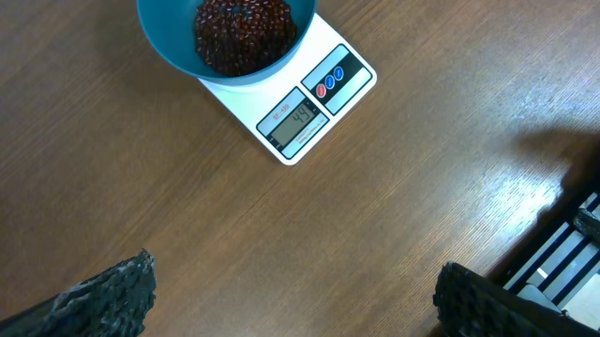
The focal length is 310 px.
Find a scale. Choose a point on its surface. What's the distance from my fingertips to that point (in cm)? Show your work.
Where the fingertips would meet: pixel (297, 276), depth ≈ 9.5 cm
Scale: pixel (291, 107), depth ≈ 35.1 cm
Forward = object depth - fingertip depth = 35.1 - 9.5 = 25.6 cm
Right of the fingertips ≈ -1.0 cm
Down from the fingertips ≈ -10.5 cm
Distance = √(forward² + right² + down²) = √(25.6² + (-1.0)² + (-10.5)²) = 27.7 cm
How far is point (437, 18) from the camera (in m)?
0.38
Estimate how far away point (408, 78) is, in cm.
37.1
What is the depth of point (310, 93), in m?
0.35
